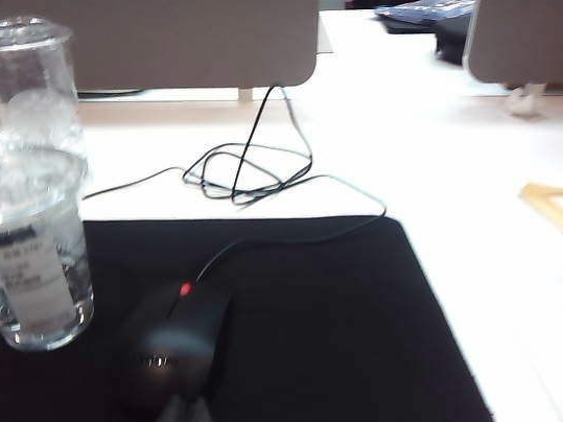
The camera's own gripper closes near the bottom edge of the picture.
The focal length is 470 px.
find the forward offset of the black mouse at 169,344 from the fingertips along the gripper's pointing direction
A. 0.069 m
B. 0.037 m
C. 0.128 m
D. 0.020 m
C
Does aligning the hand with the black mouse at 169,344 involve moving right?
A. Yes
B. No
B
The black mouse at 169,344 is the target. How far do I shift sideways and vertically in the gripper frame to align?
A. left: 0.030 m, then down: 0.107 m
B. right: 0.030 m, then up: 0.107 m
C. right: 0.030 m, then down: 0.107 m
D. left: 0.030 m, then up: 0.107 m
A
